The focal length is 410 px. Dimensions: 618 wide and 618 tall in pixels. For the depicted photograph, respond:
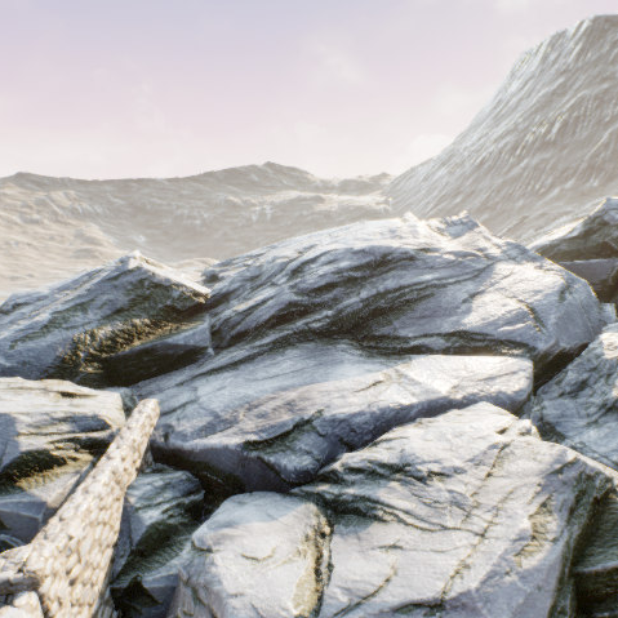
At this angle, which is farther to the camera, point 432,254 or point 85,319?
point 432,254

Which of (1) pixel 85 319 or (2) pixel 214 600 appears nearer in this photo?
(2) pixel 214 600

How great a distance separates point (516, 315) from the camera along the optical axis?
1209 centimetres

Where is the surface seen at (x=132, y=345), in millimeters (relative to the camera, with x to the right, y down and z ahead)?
(-5950, 1237, 14506)

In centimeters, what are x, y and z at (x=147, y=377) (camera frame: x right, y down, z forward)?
(-533, 229, 1420)

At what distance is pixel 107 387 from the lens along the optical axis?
13797 millimetres

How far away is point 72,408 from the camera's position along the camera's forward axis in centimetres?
1010

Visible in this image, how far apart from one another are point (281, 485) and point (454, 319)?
7398mm

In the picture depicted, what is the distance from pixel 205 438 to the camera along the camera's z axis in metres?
9.81

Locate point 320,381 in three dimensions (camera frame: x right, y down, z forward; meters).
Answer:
(0.34, 1.93, 10.97)

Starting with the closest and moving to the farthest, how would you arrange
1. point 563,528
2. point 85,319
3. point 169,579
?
1. point 563,528
2. point 169,579
3. point 85,319

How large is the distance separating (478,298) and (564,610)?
994cm

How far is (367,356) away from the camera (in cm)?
1250

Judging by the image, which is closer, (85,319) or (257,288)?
(85,319)

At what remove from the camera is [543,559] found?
4815 millimetres

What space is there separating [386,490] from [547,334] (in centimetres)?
710

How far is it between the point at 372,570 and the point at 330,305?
31.9ft

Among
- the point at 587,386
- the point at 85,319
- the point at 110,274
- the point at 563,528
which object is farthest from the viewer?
the point at 110,274

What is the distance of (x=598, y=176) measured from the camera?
221ft

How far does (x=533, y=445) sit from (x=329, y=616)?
13.1 ft

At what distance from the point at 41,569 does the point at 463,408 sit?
780 centimetres

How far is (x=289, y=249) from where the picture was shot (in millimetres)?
19927

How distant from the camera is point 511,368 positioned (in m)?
9.97
